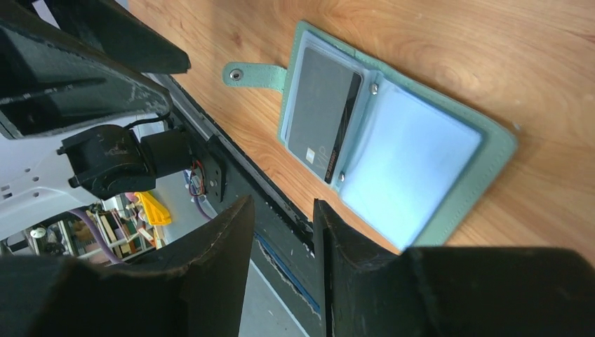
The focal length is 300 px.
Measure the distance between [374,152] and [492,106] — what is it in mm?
68

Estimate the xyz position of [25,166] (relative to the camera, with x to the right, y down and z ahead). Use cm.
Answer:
(-30.7, 0.0, 34.0)

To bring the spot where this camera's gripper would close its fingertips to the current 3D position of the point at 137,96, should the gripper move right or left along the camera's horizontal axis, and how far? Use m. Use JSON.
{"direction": "left", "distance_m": 0.083}

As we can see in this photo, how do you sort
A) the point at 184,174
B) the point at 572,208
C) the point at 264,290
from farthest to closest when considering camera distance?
1. the point at 184,174
2. the point at 264,290
3. the point at 572,208

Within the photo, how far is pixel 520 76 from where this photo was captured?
12.7 centimetres

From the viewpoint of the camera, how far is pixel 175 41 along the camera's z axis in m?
0.401

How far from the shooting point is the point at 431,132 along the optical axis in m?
0.156

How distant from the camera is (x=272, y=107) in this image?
274 mm

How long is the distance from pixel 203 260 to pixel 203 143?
1.178 feet

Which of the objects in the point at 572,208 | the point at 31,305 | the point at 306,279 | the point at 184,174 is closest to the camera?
the point at 31,305

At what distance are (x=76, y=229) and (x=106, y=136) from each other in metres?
4.161

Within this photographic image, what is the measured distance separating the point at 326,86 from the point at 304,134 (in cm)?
4.5

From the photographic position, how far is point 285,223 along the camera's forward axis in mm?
319

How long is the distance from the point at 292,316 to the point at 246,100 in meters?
0.263

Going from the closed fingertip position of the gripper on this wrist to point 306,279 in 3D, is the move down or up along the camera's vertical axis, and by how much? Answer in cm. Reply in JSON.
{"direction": "down", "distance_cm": 10.2}

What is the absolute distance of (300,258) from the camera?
317 millimetres

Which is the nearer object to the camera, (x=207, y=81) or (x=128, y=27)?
(x=128, y=27)

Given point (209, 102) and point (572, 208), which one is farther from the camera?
point (209, 102)

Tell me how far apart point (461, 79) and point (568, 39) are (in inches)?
1.57

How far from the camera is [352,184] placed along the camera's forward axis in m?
0.211

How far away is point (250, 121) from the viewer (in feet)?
1.019

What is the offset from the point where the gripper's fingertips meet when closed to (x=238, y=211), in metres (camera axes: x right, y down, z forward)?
(-0.016, -0.001, -0.032)

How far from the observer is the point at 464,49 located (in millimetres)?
140

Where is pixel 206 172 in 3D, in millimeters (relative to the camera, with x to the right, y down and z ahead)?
(-126, 8, 431)

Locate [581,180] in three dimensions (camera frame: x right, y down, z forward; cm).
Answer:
(11.7, 0.6, 12.2)

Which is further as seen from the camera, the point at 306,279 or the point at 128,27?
the point at 306,279

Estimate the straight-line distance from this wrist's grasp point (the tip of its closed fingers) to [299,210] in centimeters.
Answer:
15.2
